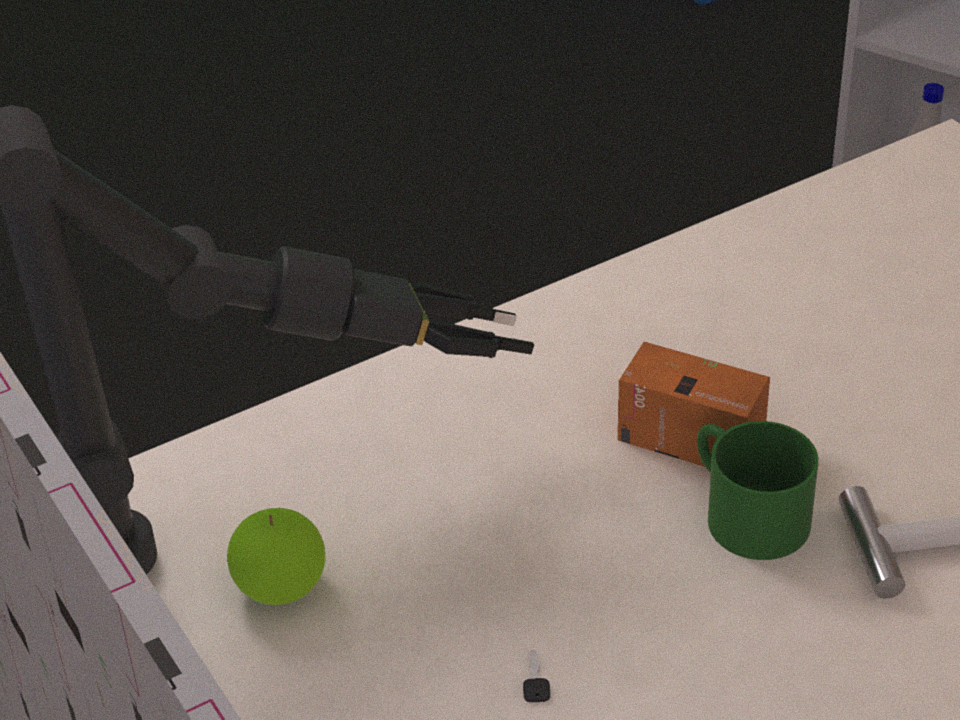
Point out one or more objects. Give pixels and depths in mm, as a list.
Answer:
- mug [764,469]: 1722 mm
- key [535,682]: 1573 mm

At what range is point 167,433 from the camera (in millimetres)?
3169

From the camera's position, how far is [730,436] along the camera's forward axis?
1685 mm

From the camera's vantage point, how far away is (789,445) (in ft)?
5.548

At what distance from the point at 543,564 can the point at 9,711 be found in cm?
47.1

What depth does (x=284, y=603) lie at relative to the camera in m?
1.630

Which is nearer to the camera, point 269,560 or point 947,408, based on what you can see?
point 269,560

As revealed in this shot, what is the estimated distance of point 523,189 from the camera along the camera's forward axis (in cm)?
365.2

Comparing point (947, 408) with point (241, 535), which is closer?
point (241, 535)

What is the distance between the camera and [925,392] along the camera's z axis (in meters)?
1.829

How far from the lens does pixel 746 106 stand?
151.18 inches

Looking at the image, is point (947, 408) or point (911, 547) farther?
point (947, 408)

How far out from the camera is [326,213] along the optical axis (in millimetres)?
3614

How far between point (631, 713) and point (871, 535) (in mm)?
273

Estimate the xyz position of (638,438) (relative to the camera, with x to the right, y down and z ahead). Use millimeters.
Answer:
(146, 72, 1777)

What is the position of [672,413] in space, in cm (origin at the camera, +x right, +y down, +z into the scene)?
(17.4, 4.8, 173.8)

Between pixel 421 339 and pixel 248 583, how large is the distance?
0.251 metres

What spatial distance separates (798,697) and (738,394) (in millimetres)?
294
